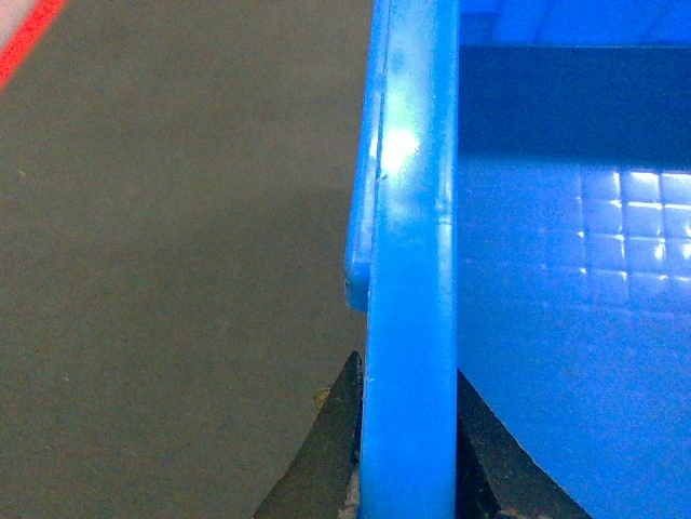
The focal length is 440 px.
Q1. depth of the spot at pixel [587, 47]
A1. 10.0 inches

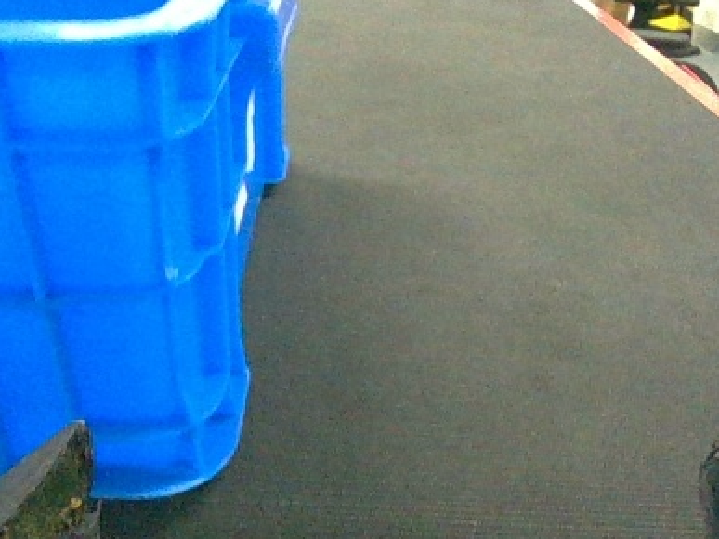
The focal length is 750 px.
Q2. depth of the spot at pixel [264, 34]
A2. 11.2 inches

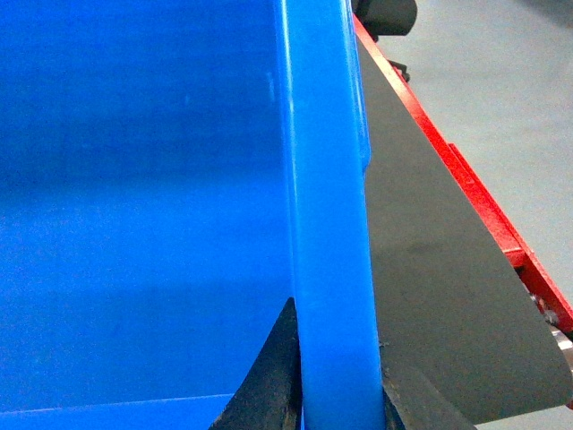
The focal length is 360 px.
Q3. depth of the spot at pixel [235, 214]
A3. 9.7 inches

